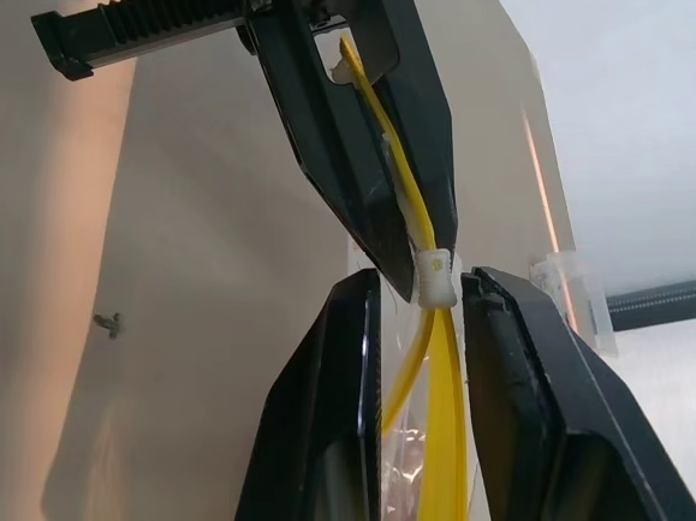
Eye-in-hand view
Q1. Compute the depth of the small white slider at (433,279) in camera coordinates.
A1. In this image, the depth of the small white slider at (433,279) is roughly 10 cm.

